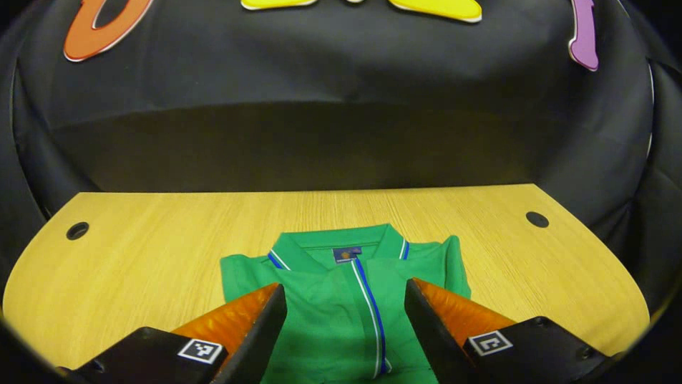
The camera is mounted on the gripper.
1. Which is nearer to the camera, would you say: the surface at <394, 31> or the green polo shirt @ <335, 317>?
The green polo shirt @ <335, 317>
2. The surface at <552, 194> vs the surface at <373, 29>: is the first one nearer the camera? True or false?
False
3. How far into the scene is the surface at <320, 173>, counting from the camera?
31.7 cm
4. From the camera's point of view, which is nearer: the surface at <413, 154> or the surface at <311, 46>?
The surface at <311, 46>
